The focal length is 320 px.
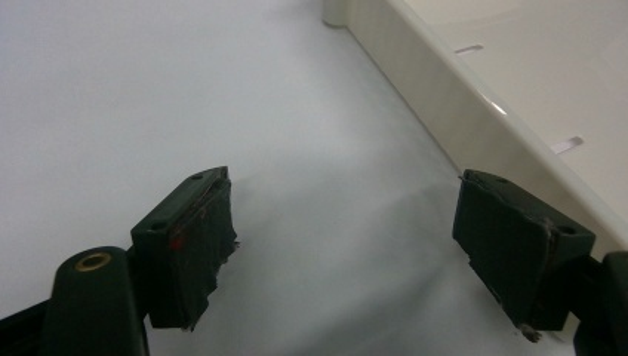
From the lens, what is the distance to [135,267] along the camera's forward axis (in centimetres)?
6.1

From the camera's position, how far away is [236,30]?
165 mm

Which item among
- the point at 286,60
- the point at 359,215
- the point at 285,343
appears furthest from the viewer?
the point at 286,60

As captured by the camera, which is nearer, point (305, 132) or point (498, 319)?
point (498, 319)

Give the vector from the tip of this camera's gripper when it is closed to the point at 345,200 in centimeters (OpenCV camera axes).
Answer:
(0.2, 0.1, 0.6)

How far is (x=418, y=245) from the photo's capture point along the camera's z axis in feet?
0.366

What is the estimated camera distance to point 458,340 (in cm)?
9.7

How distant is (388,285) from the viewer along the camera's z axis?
10.5cm

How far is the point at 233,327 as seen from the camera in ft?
0.320

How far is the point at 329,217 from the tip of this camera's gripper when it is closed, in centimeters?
0.8

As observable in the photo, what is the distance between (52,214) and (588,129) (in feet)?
0.702

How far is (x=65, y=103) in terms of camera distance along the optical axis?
13.9cm

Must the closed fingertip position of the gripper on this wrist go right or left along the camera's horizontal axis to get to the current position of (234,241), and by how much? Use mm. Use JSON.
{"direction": "left", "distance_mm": 36}

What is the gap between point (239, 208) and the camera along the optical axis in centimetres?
11.7

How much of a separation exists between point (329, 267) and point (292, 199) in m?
0.028

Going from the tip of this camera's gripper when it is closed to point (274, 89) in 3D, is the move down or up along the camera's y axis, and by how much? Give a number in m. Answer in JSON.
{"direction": "up", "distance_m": 0.047}

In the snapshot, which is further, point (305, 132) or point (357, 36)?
point (357, 36)

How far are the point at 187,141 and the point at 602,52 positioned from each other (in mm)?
204

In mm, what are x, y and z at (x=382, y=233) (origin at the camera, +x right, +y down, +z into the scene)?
(24, 19, 114)

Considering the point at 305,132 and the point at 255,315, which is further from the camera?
the point at 305,132

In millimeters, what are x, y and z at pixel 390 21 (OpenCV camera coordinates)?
(30, -63, 128)

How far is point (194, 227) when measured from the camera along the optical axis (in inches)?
2.79

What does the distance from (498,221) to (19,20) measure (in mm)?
232

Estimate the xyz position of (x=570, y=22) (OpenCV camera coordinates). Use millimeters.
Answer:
(138, -83, 171)

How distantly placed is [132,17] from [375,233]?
16.7cm

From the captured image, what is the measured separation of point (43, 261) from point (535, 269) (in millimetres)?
141

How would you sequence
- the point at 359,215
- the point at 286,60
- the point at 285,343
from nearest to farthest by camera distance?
the point at 285,343, the point at 359,215, the point at 286,60
